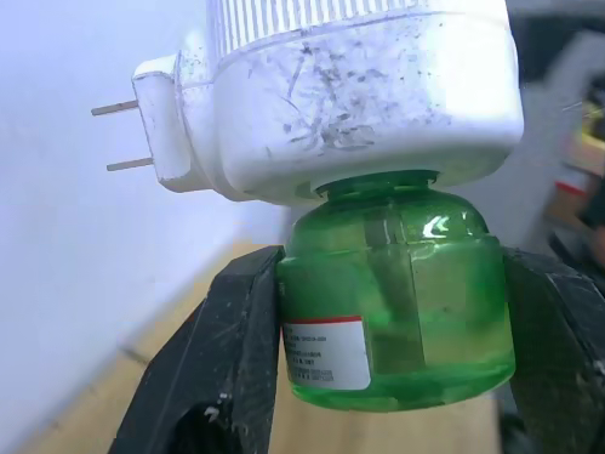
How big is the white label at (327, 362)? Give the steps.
Physical size ≈ 1.2 cm
Edges: (324, 319), (330, 388)
Size in pixels = √((330 − 324)² + (388 − 319)²) = 69 px
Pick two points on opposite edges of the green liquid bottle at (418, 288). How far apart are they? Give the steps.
Physical size ≈ 3.9 cm
Edges: (280, 306), (504, 277)
Size in pixels = √((504 − 280)² + (306 − 277)²) = 226 px
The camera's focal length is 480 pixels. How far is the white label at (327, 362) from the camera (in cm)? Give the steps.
Distance from the camera = focal length × physical size / size in pixels = 480 × 1.2 / 69 = 8.3 cm
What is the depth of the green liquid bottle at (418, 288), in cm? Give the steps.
Distance from the camera = focal length × physical size / size in pixels = 480 × 3.9 / 226 = 8.3 cm
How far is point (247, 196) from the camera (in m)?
0.083
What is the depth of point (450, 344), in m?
0.076
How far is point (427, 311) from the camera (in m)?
0.076
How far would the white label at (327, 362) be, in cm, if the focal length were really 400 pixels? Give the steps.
Distance from the camera = focal length × physical size / size in pixels = 400 × 1.2 / 69 = 7.0 cm
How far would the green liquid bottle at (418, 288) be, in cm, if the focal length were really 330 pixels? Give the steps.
Distance from the camera = focal length × physical size / size in pixels = 330 × 3.9 / 226 = 5.7 cm
